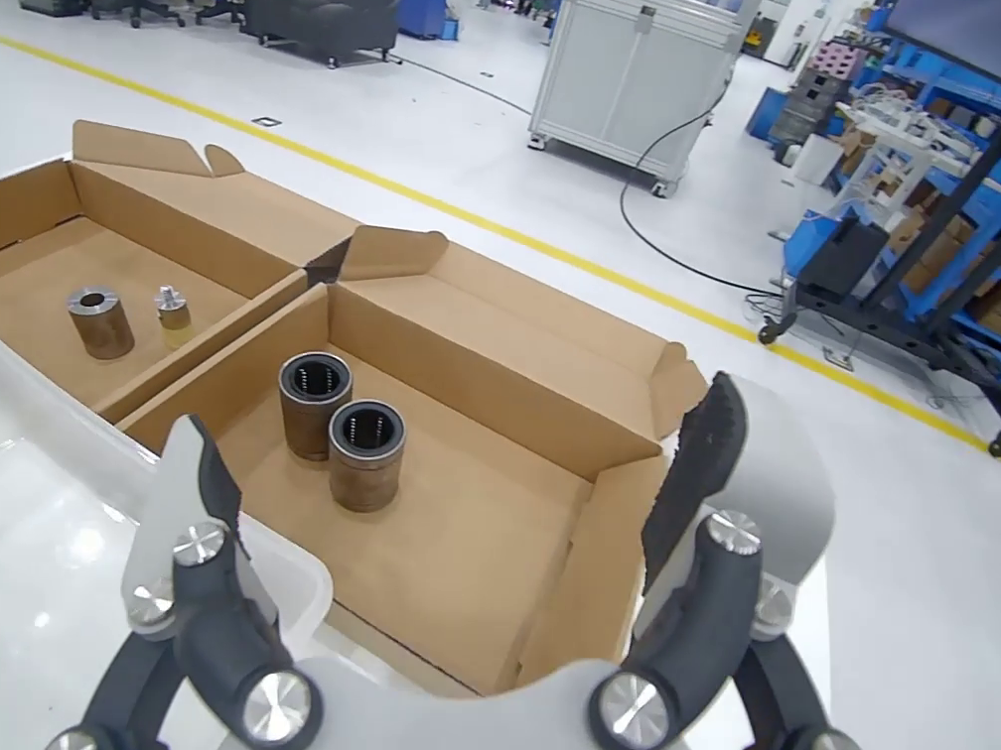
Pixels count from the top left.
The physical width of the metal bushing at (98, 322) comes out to 4 cm.
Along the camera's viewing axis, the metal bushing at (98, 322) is 38 cm out.
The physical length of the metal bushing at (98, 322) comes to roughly 6 cm.
